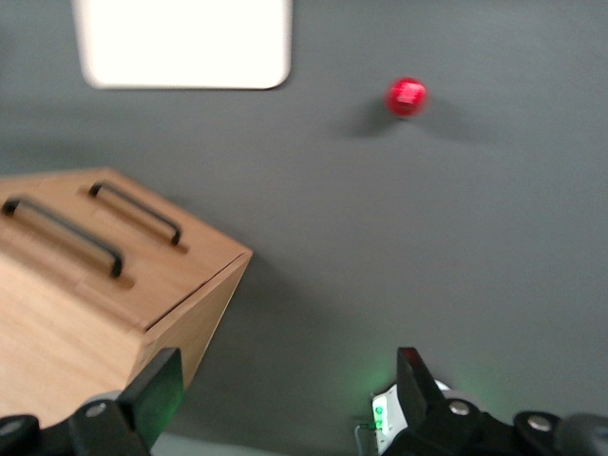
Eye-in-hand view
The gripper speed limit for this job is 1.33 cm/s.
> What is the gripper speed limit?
1.33 cm/s
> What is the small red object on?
The grey surface
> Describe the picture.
A wrist camera view shows a grey surface with a wooden box with two black handles, a small red ball-like object, a white rounded panel, and black gripper fingers at the bottom edge.
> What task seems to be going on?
Unclear; perhaps reaching for an object on the table
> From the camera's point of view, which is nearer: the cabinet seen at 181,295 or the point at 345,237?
cabinet seen at 181,295
